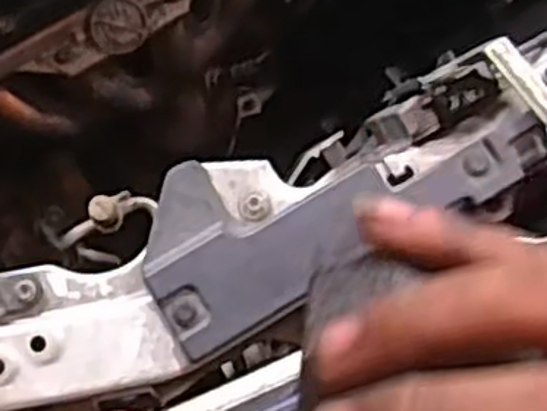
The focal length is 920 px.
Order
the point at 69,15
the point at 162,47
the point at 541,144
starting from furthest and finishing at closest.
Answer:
1. the point at 162,47
2. the point at 69,15
3. the point at 541,144

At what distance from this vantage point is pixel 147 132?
0.87 m

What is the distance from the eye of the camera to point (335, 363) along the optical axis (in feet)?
0.64

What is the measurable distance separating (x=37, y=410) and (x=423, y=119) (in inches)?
12.25

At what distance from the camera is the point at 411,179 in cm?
61.0

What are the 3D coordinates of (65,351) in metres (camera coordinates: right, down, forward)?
(-0.130, 0.090, 0.574)

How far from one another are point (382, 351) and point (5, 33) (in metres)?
0.58

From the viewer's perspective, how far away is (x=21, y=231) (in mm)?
899

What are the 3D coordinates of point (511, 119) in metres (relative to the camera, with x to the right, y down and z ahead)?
(0.154, -0.057, 0.624)

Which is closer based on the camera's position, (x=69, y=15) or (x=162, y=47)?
(x=69, y=15)

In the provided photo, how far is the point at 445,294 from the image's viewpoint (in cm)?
18.8

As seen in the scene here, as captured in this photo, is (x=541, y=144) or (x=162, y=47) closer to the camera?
(x=541, y=144)

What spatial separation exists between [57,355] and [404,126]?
267mm

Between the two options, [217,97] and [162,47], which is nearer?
[162,47]

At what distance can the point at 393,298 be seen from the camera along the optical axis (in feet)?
0.63

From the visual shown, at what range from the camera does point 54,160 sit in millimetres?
918

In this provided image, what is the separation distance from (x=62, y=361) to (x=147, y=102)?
0.32m

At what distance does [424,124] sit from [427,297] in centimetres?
44.7

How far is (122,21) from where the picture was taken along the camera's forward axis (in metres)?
0.75

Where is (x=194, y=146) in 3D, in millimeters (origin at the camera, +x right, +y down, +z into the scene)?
(-80, -60, 923)

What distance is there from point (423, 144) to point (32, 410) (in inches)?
12.16

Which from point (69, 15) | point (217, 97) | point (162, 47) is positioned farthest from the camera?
point (217, 97)

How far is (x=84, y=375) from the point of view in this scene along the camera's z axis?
574 millimetres
